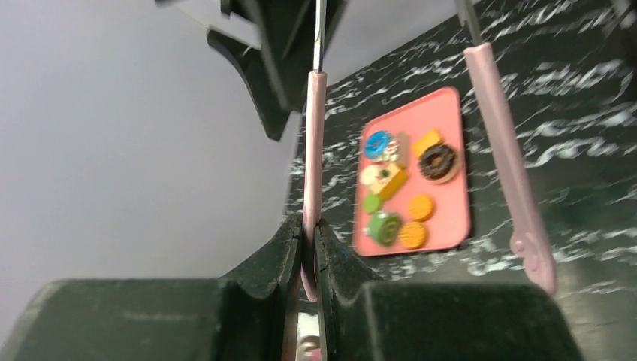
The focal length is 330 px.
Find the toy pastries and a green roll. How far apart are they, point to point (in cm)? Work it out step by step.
Toy pastries: pixel (386, 180), depth ≈ 60.0 cm
Green roll: pixel (383, 226), depth ≈ 55.4 cm
Offset across the image ≈ 8.1 cm
Depth offset = 60.0 − 55.4 = 4.6 cm
Straight-line distance = √(offset across the image² + depth offset²) = √(8.1² + 4.6²) = 9.3 cm
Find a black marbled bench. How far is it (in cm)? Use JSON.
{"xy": [587, 150], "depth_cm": 41.3}
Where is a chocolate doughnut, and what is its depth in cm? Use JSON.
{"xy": [438, 161], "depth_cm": 54.6}
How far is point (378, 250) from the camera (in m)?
0.591
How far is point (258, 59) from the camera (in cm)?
29.7
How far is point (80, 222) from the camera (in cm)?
60.3
